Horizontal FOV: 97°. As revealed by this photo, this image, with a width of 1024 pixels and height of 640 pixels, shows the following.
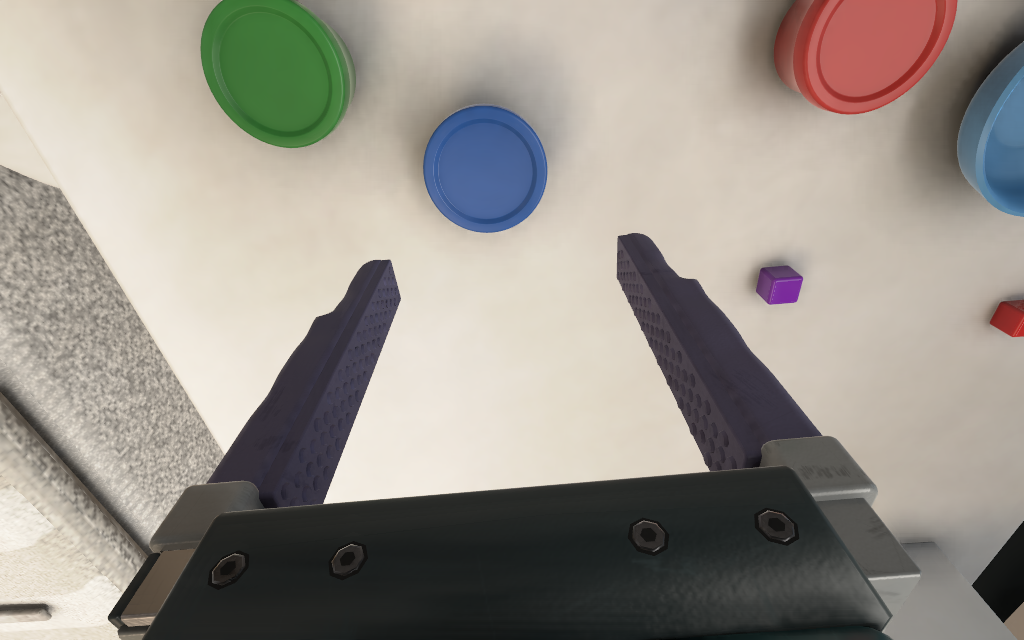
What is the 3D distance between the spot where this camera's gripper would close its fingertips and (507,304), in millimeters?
127

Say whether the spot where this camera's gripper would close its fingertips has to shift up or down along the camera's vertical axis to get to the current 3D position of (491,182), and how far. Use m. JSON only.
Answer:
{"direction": "up", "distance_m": 0.046}

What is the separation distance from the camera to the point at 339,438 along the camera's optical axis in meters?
0.107

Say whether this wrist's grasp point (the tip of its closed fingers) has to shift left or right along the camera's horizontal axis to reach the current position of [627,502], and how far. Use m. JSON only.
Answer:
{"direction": "right", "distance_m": 0.017}

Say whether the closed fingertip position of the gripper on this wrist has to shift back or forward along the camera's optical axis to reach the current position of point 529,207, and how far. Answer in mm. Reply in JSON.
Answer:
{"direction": "forward", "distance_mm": 54}

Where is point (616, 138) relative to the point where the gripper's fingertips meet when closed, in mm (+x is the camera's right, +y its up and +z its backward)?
(58, 77, -74)

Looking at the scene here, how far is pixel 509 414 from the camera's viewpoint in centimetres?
34.4

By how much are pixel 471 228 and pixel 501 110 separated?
56mm

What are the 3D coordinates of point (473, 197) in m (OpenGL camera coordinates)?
(-0.019, 0.059, -0.220)

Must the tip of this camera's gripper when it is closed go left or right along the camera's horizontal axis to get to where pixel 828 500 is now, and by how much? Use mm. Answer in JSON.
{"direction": "right", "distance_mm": 50}

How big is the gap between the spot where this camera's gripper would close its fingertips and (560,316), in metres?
0.137

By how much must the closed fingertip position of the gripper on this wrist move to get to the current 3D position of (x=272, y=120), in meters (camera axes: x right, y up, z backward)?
(-0.104, 0.069, -0.034)

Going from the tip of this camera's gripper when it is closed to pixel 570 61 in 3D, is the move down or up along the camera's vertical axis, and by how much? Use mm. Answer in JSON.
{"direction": "up", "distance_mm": 107}

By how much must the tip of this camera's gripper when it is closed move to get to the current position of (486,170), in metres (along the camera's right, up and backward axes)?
(-0.010, 0.051, -0.047)

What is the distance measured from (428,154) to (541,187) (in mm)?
54

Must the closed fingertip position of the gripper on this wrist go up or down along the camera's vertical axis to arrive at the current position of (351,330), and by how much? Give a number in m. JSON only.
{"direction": "down", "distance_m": 0.022}

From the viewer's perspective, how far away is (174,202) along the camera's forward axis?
0.843 feet

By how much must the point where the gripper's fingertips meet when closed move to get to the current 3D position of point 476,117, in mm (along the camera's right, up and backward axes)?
(-13, 70, -33)

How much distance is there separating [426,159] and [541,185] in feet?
0.179

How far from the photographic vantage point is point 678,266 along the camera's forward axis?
28.0 cm
